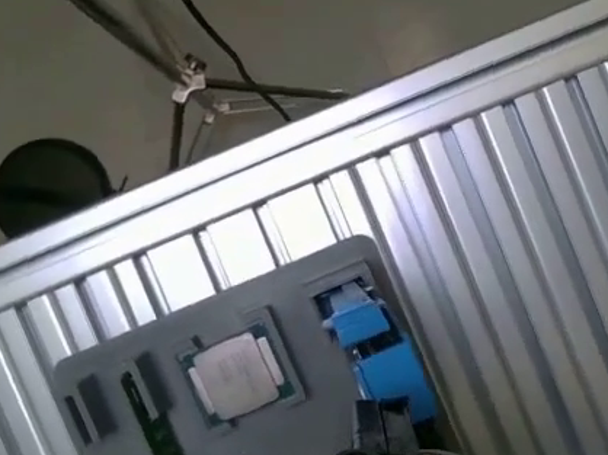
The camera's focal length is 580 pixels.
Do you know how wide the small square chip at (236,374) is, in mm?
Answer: Roughly 51 mm.
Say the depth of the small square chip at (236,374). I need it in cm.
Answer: Roughly 32.8 cm.
